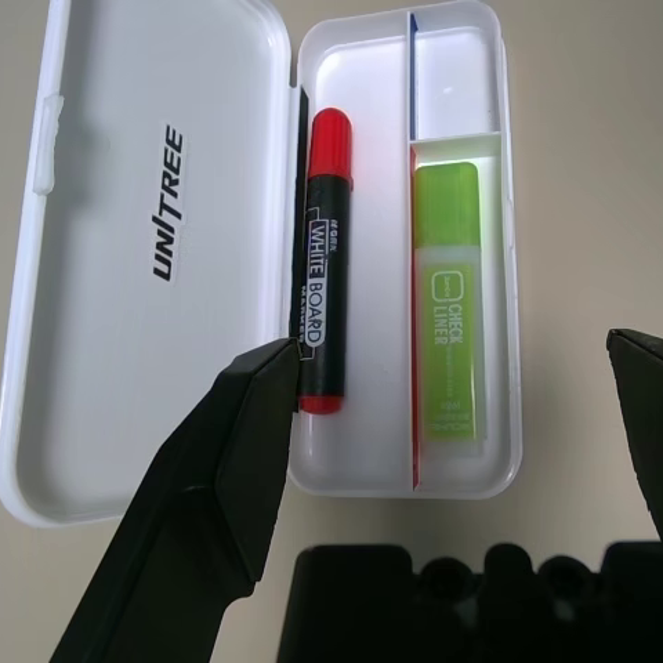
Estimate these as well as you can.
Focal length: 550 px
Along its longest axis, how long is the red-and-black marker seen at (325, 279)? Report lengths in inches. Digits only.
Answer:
4.9
